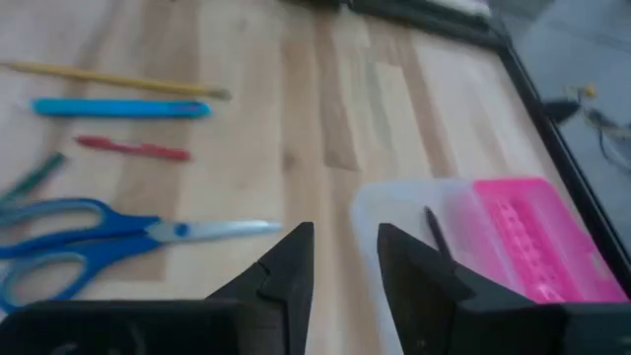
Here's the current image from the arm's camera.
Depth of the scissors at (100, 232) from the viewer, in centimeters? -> ~22.1 cm
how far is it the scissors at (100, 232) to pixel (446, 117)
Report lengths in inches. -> ~15.9 in
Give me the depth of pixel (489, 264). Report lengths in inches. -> ~11.7 in
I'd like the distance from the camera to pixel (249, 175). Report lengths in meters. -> ~0.292 m
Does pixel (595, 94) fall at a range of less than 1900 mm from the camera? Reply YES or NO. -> NO
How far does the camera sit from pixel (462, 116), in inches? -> ~17.5 in
